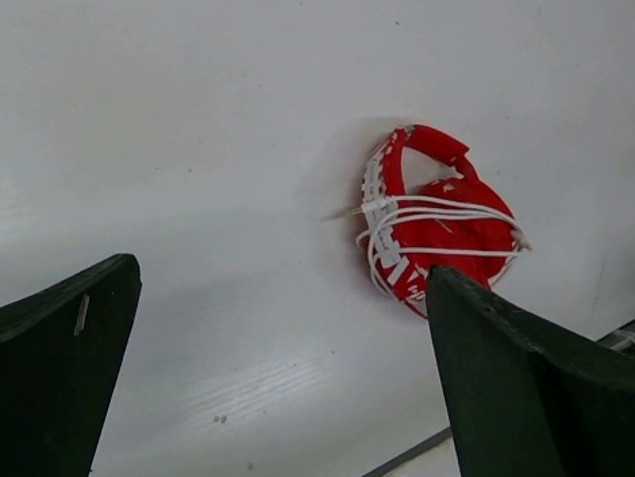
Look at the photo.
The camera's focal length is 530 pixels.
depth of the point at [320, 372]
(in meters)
0.387 m
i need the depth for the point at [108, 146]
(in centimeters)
30.6 cm
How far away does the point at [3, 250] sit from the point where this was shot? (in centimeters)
27.4 cm
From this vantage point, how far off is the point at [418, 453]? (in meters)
0.440 m
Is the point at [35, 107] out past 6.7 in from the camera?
Yes
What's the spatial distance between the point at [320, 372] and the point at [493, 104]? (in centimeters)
30.8 cm
